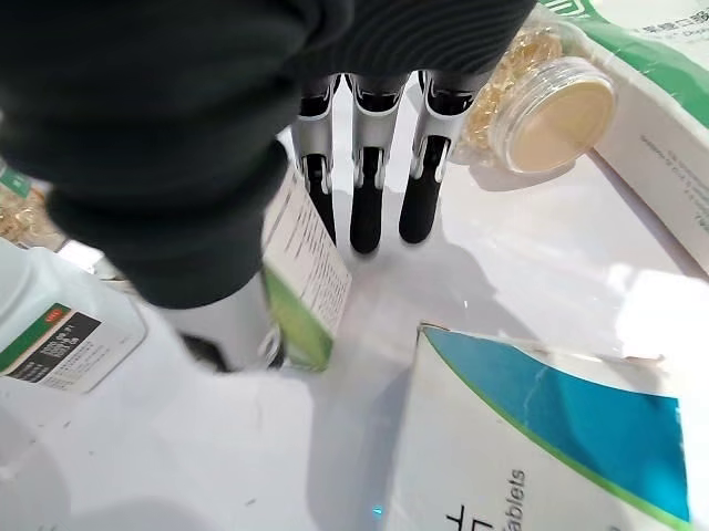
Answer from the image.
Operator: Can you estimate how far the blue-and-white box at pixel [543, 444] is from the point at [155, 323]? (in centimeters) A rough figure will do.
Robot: It comes to 15 cm.
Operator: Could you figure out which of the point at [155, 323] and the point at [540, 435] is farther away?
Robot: The point at [155, 323] is further away.
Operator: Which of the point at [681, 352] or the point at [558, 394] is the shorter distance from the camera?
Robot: The point at [558, 394] is nearer.
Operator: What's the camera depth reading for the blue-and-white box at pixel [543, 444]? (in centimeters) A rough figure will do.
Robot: Depth: 7 cm.
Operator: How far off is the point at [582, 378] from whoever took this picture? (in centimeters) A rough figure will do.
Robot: About 8 cm.
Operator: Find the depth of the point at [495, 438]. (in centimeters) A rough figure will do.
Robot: Depth: 8 cm.
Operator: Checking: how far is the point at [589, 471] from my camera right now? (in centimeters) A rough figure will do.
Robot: It's roughly 7 cm from the lens.
